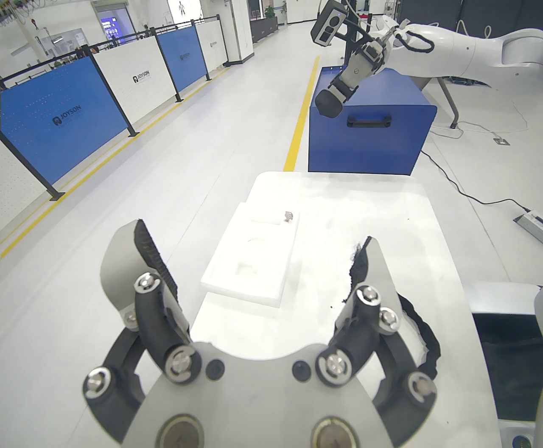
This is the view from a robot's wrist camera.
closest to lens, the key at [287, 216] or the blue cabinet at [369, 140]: the key
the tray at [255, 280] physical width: 20 cm
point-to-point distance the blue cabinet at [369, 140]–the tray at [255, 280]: 65 cm
